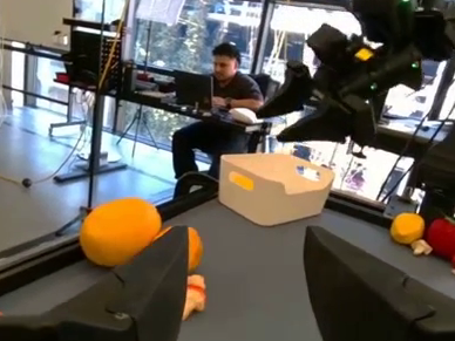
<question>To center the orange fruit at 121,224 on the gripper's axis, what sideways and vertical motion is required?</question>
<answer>Left by 0.110m, then down by 0.131m.</answer>
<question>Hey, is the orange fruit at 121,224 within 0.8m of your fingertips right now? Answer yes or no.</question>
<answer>Yes.</answer>
